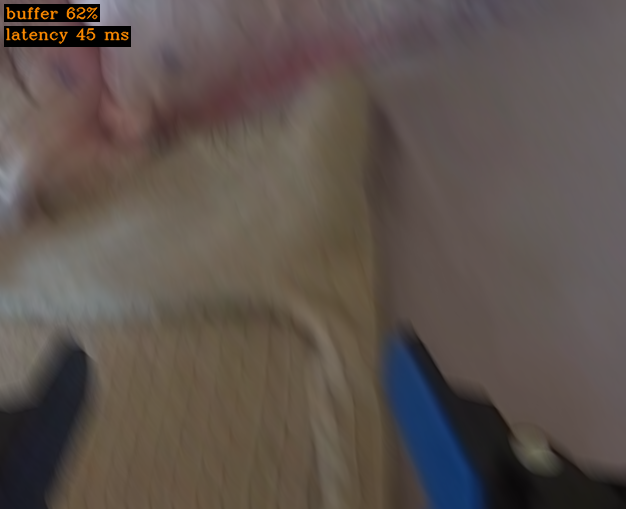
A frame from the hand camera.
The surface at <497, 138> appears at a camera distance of 28 centimeters.
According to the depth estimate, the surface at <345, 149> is 32 centimeters from the camera.
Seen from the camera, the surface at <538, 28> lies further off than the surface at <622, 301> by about 12 centimeters.
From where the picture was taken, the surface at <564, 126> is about 26 centimeters away.
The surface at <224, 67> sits 40 centimeters from the camera.
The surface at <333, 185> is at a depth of 30 centimeters.
